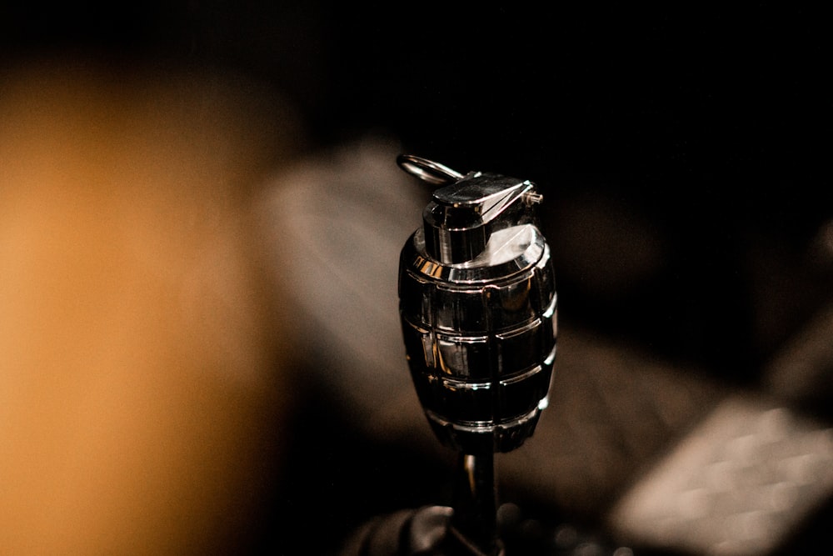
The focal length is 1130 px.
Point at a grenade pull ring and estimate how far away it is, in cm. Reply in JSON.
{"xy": [427, 170], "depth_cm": 36.0}
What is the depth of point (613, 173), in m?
0.43
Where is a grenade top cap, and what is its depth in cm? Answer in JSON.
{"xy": [474, 214], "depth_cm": 33.9}
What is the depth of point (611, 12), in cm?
39.5
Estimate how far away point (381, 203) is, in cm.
42.0
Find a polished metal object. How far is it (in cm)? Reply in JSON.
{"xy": [478, 308], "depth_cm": 34.4}
